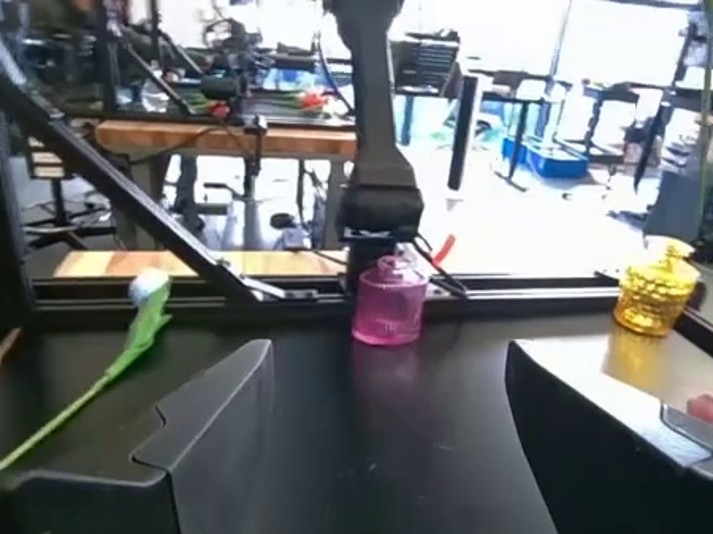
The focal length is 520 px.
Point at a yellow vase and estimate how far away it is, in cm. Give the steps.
Pixel: (661, 287)
Edges: (629, 330), (683, 241)
Size in the image = sqrt((683 - 629)^2 + (330 - 241)^2) = 104 px
Physical size ≈ 11.2 cm
Distance from the camera = focal length * physical size / size in the image = 520 * 11.2 / 104 = 56.0 cm
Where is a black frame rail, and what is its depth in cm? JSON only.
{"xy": [246, 287], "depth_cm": 52.3}
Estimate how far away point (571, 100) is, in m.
4.120
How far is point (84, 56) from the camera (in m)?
1.642
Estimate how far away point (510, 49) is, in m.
3.942
